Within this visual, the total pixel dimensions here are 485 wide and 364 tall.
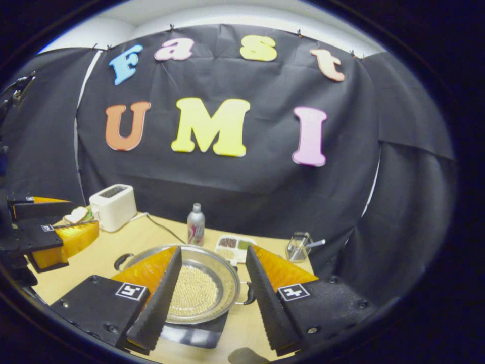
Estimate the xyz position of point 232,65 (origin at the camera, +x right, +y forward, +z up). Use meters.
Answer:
(-0.011, 0.625, 0.677)

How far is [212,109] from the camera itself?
2.233 feet

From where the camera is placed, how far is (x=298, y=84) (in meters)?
0.630

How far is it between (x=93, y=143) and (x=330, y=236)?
5.077 ft

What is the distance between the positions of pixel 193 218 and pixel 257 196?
0.333m

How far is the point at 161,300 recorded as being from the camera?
0.061m

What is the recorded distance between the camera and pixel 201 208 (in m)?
0.776

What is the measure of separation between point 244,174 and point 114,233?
652 mm

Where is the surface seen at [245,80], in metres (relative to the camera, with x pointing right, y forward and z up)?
(0.041, 0.645, 0.556)

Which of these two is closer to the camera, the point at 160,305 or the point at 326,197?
the point at 160,305

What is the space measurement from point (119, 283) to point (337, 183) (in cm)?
85.0

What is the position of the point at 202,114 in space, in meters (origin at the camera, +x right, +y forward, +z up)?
(-0.172, 0.683, 0.355)

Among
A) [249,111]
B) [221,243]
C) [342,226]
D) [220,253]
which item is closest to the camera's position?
[220,253]

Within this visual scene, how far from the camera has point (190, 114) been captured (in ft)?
2.237

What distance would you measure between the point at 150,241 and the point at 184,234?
0.491ft

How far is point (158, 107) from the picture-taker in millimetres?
656

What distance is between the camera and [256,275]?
103 mm

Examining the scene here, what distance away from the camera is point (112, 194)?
0.528 m

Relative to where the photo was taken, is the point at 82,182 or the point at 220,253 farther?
the point at 82,182

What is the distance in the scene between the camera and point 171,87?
0.645 metres

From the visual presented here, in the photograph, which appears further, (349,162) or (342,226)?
(342,226)

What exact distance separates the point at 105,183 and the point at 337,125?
4.320 ft

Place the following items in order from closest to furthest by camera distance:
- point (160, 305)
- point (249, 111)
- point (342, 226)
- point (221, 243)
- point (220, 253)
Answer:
point (160, 305) < point (220, 253) < point (221, 243) < point (249, 111) < point (342, 226)
